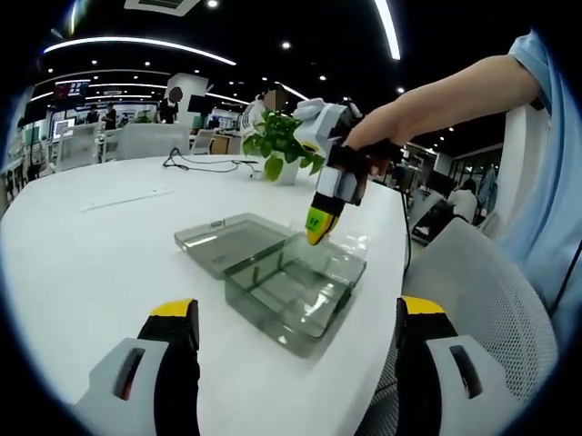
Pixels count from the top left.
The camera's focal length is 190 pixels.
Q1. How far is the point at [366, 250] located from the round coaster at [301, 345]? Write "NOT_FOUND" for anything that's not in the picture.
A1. NOT_FOUND

